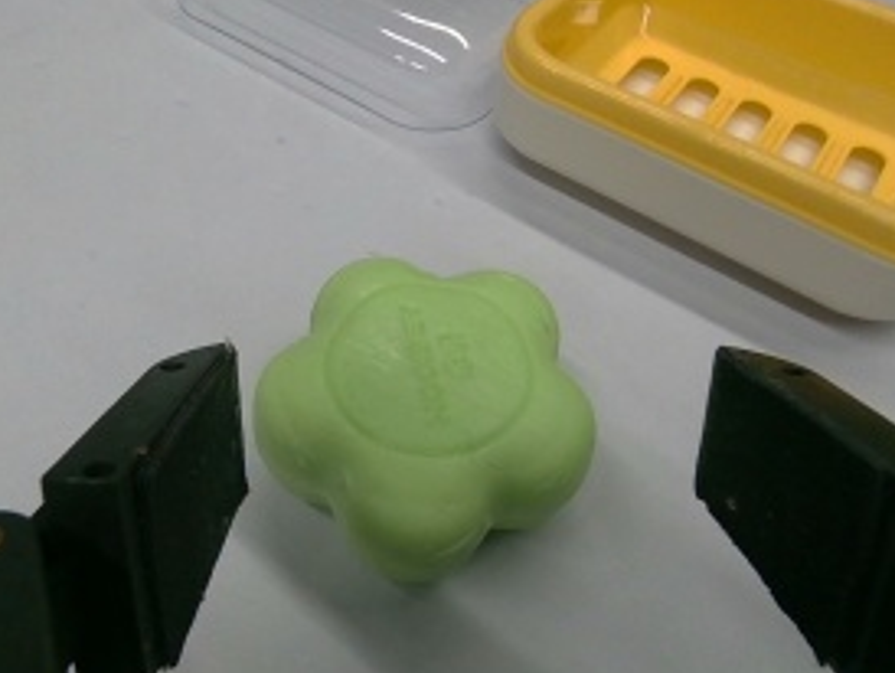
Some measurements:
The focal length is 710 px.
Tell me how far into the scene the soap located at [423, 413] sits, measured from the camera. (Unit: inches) 5 inches
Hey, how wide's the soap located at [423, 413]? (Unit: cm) 6 centimeters
